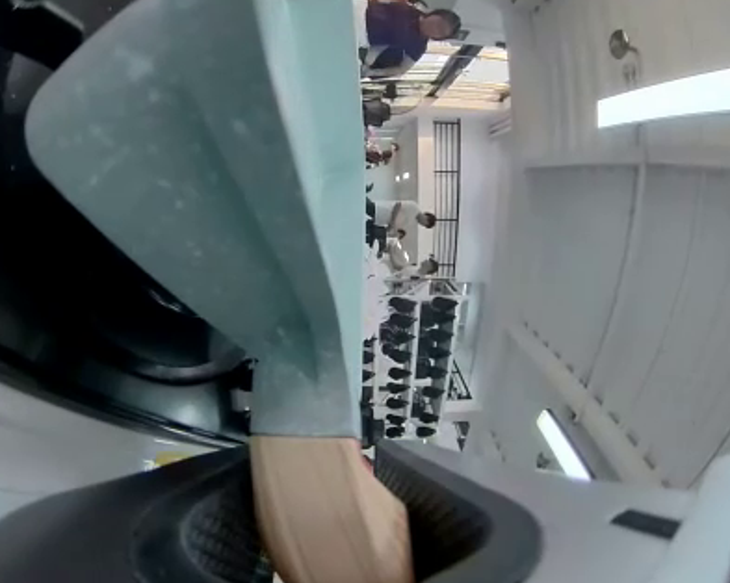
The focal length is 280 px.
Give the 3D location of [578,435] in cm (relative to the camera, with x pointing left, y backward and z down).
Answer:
(-189.4, -200.6, 122.0)

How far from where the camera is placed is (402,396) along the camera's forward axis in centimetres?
317.6

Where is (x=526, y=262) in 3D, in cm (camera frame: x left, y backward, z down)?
(-196.1, -321.6, -35.6)

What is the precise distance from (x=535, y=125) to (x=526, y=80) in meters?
0.536

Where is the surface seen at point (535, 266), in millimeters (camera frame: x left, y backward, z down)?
(-2045, -3145, -308)

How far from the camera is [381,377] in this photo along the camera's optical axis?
314.5cm

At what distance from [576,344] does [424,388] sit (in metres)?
1.703

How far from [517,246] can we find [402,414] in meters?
2.483

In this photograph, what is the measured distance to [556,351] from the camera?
8.906ft

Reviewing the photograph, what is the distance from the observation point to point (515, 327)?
344.7cm

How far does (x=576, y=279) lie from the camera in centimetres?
242.9

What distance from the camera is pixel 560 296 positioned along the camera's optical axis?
2695 mm

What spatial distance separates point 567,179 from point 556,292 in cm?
116.3

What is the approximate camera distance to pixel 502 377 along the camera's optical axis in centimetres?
365.5

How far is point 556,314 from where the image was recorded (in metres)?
2.750

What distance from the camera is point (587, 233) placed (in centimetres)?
224.8
